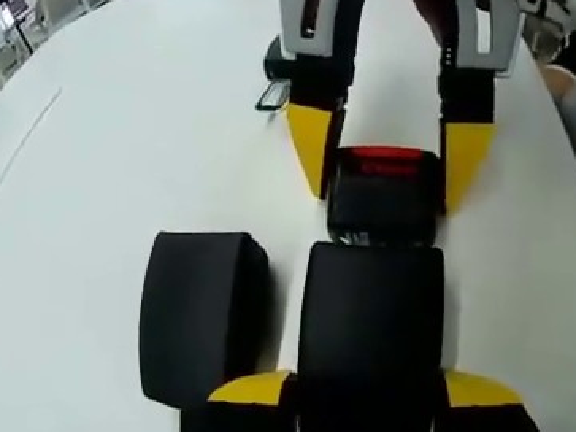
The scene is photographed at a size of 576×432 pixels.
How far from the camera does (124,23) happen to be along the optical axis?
0.453 meters

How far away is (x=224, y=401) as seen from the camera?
0.087m

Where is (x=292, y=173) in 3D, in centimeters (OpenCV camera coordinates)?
(0.2, -2.3, 19.0)

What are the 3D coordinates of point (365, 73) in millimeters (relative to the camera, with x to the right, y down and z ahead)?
(53, -103, 225)

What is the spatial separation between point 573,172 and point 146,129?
11.84 inches

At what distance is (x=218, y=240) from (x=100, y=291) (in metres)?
0.101

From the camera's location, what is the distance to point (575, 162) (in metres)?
0.149

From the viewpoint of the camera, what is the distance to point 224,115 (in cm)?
23.2

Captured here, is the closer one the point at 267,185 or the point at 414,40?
the point at 267,185

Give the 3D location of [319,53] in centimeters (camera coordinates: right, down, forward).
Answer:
(1.2, -7.2, 13.9)

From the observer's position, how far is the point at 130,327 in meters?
0.165

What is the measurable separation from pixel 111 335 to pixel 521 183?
24.3cm

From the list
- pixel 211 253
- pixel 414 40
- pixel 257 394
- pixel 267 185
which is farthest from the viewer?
pixel 414 40

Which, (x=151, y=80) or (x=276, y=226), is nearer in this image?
(x=276, y=226)

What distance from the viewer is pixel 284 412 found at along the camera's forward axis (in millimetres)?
87

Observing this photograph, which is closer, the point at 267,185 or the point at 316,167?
the point at 316,167

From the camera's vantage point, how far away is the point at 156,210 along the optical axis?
201 mm

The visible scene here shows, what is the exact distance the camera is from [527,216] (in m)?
0.143

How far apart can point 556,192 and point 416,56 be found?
148 millimetres

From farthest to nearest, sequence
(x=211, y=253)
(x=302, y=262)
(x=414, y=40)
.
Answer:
(x=414, y=40) > (x=302, y=262) > (x=211, y=253)

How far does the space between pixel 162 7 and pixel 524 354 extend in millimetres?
596

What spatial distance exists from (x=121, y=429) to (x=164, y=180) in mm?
152

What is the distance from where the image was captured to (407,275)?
114 mm
